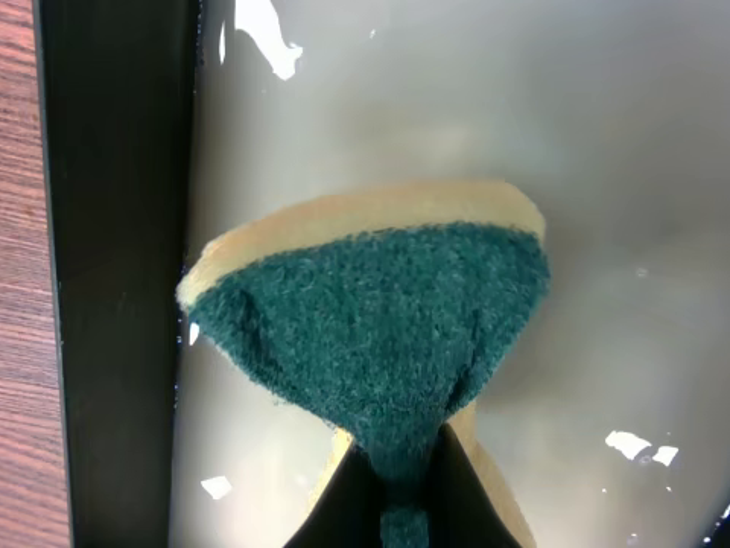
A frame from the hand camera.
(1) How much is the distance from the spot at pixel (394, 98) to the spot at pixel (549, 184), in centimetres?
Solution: 4.2
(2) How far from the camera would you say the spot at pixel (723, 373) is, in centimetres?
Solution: 12.5
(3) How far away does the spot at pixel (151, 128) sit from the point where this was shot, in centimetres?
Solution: 10.9
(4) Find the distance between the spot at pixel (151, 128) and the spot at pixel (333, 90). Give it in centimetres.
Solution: 4.0
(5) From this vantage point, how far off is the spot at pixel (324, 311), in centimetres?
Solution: 7.4
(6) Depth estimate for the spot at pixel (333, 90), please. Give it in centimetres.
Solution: 11.4
